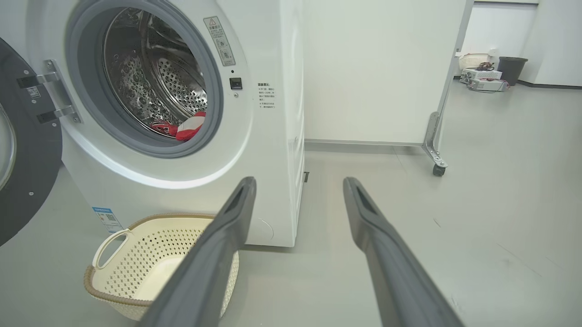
(1) Camera-to-white washing machine located at (268, 136) range? Round it. Spell it out.
Solution: eighteen inches
(2) Camera-to-caster located at (437, 168) range? Round it. Spell it out.
Solution: thirty-seven inches
(3) Camera-to-cream basket located at (137, 268) range? Round it. Spell it out.
Solution: twenty-two inches
(4) Camera-to-surface at (278, 68) range? Round it. Spell it out.
Solution: fifteen inches
(5) Camera-to-surface at (476, 76) range? Round it. Spell it out.
Solution: one hundred five inches
(6) Camera-to-surface at (98, 59) range? Round it. Spell it out.
Solution: nineteen inches
